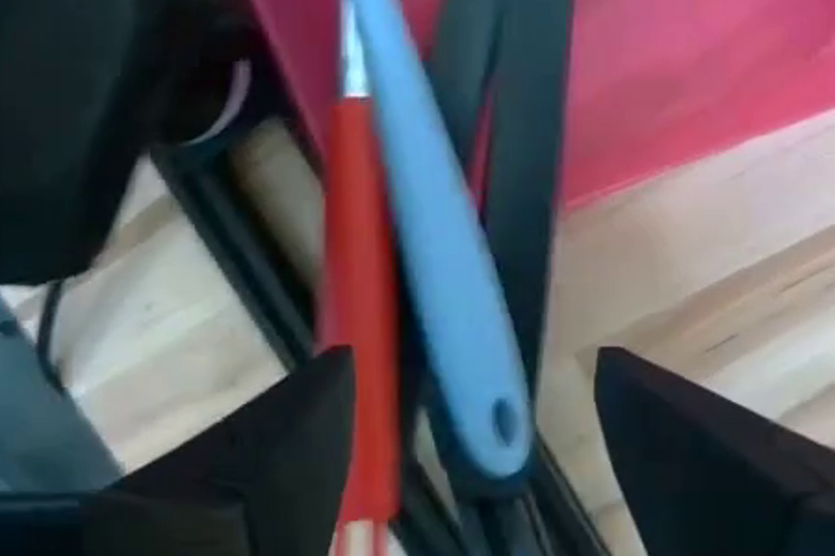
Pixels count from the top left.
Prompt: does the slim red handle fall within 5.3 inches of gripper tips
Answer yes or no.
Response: yes

